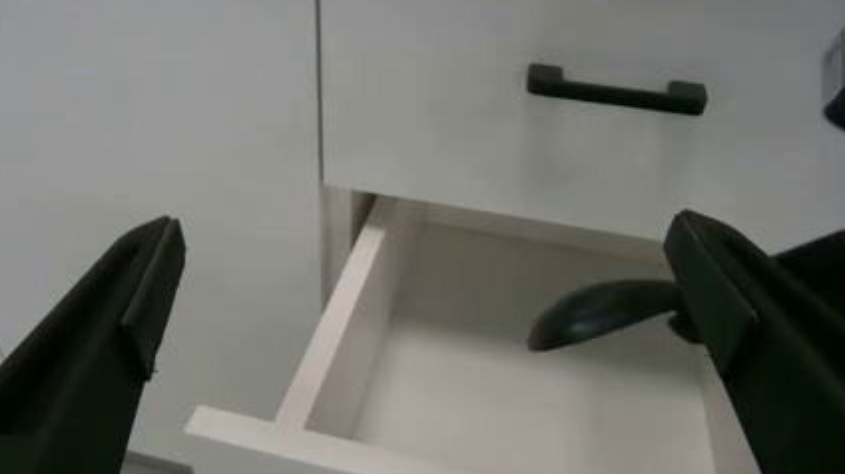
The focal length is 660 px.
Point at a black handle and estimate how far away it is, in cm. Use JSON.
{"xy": [684, 100], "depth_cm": 37.1}
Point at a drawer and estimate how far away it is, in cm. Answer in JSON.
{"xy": [427, 465], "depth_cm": 31.6}
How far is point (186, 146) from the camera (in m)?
0.49
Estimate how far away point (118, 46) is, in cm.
45.3
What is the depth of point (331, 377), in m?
0.42
